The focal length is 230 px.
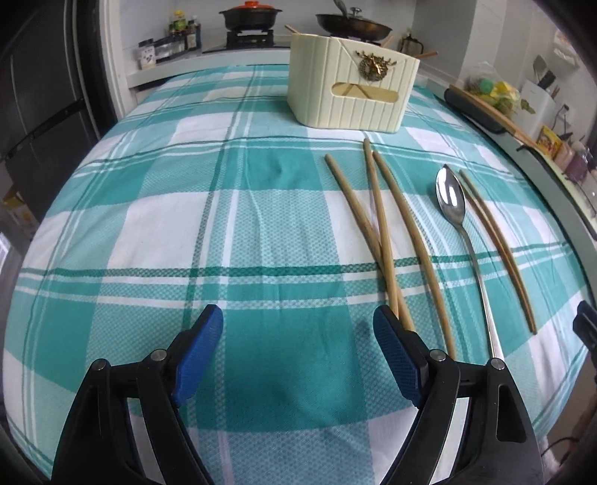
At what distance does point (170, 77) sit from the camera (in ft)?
1.581

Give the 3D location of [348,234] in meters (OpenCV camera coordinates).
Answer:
(0.037, -0.009, 0.164)

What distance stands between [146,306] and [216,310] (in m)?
0.055

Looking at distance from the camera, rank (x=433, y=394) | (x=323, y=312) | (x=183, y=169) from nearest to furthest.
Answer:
1. (x=433, y=394)
2. (x=323, y=312)
3. (x=183, y=169)

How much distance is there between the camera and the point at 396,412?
0.093 m

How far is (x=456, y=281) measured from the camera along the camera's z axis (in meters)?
0.145

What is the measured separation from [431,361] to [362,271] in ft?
0.274

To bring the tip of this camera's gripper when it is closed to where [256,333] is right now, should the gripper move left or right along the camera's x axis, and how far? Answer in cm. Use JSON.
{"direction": "left", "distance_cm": 2.1}

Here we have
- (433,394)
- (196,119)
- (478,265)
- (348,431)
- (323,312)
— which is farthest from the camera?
(196,119)

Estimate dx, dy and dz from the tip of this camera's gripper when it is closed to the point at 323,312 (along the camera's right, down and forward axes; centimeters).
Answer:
(1.6, 0.3, -0.2)

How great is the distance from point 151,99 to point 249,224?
1.567 ft

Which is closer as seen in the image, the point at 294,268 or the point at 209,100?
the point at 294,268

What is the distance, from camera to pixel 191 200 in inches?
6.86

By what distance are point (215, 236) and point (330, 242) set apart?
8.0cm

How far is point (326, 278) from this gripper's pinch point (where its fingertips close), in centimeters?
2.7

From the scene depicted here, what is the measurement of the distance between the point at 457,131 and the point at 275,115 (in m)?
0.384

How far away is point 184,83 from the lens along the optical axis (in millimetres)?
421

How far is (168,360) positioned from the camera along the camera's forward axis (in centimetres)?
6.8

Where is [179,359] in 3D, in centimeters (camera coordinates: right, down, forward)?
(-4.3, 4.1, 7.0)

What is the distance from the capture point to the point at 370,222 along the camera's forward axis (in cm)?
17.3

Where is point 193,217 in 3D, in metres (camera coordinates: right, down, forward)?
(-0.079, -0.023, 0.163)

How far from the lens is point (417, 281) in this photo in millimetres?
143

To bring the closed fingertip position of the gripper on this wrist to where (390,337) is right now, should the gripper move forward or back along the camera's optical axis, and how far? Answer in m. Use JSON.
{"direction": "back", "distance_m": 0.038}

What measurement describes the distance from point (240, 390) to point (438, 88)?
0.874 m

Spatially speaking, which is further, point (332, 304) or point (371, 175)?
point (371, 175)

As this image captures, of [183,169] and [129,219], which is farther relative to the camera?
[183,169]

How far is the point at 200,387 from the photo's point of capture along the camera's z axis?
96 mm
